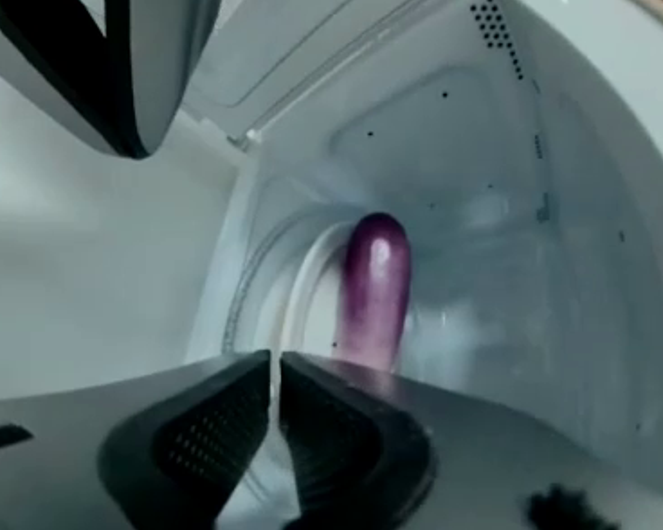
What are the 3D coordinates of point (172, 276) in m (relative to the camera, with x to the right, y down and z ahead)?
(-0.099, 0.010, 0.153)

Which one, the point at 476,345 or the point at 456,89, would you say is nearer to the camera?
the point at 456,89

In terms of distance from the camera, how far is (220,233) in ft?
0.55

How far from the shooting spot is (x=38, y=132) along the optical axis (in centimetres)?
9.2

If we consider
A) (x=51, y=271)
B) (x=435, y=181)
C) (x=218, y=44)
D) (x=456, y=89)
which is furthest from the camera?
(x=435, y=181)

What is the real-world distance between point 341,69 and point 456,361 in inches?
11.61

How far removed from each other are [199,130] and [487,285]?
0.33 meters

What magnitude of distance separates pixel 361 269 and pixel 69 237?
17.8 centimetres

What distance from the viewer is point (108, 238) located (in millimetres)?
126

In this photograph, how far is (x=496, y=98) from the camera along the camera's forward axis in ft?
0.50

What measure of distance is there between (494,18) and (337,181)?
0.16 meters

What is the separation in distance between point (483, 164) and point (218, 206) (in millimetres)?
227

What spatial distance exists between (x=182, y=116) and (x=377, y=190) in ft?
0.61

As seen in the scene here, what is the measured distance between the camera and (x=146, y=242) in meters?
0.14

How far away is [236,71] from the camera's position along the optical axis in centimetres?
14.2

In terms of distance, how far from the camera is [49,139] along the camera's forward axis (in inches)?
3.84

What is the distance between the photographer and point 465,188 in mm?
254

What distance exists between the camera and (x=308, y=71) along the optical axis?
0.457ft

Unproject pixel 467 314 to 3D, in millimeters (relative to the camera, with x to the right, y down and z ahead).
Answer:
(153, 58, 305)

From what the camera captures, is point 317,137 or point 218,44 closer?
point 218,44

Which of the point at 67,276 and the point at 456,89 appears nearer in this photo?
the point at 67,276

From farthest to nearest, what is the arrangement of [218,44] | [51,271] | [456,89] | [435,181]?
[435,181] → [456,89] → [218,44] → [51,271]

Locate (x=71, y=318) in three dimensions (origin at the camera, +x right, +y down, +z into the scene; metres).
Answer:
(-0.135, 0.035, 0.106)
